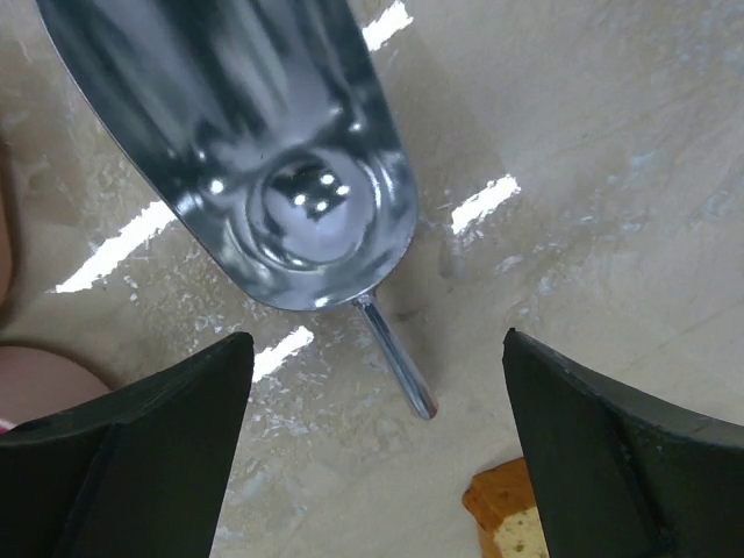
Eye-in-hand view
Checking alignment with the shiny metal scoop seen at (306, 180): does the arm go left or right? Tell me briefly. The answer is left.
